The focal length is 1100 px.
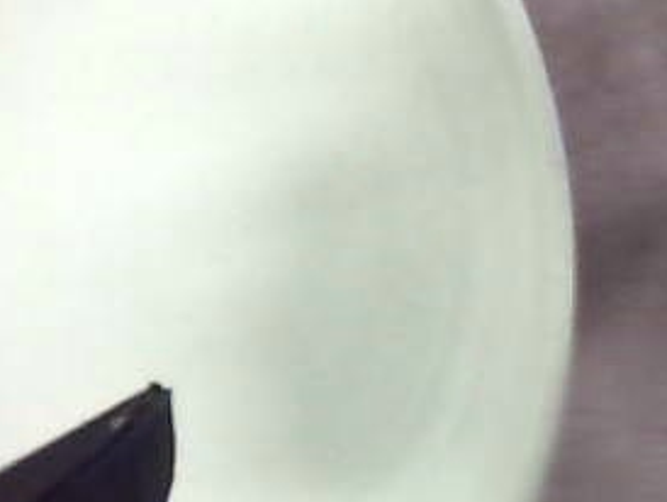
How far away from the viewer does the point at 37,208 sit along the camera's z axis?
0.23 meters

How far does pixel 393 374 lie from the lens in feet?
0.64

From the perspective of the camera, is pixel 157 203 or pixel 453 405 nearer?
pixel 453 405

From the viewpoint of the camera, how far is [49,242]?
23.3 cm

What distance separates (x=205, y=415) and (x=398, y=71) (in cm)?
8.1

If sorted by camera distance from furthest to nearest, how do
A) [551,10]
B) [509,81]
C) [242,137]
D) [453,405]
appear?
[551,10] → [242,137] → [453,405] → [509,81]

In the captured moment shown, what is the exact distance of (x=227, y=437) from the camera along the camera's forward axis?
0.22m

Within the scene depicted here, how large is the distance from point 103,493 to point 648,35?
24.6 cm

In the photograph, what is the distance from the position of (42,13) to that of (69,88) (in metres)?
0.01

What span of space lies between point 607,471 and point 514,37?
239 mm

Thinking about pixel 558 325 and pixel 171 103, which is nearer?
pixel 558 325

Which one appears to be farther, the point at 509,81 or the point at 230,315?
the point at 230,315

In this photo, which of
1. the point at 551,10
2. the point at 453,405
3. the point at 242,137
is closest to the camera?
the point at 453,405

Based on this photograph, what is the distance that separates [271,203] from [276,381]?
0.03m

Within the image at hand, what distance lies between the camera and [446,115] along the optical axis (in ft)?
0.57

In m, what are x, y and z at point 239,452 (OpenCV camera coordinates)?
(-0.017, 0.038, 0.216)

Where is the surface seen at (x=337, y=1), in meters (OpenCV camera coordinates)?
(0.001, -0.041, 0.184)

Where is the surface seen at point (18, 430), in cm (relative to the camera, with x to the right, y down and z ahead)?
(-6.2, 3.6, 23.7)

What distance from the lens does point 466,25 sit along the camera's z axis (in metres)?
0.16

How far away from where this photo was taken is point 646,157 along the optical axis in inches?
12.74

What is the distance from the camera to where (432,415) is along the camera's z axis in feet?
0.62

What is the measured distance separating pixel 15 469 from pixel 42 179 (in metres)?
0.13

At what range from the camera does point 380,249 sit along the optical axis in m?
0.19
